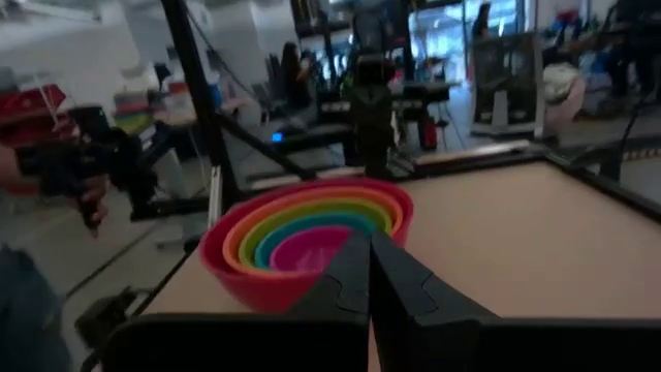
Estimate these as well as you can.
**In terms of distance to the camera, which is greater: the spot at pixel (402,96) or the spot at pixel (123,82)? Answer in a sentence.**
That would be the spot at pixel (123,82).

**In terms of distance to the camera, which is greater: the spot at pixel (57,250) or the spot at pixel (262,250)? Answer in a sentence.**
That would be the spot at pixel (57,250).

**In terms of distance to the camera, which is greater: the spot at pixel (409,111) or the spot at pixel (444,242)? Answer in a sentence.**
That would be the spot at pixel (409,111).

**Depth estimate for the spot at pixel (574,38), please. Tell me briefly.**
Around 3560 mm.

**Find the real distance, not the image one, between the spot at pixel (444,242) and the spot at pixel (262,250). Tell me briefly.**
About 269 mm apart.

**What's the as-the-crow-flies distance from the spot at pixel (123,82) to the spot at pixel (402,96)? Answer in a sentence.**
My estimate is 2130 mm.

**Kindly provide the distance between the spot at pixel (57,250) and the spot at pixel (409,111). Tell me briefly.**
Looks like 3064 mm.

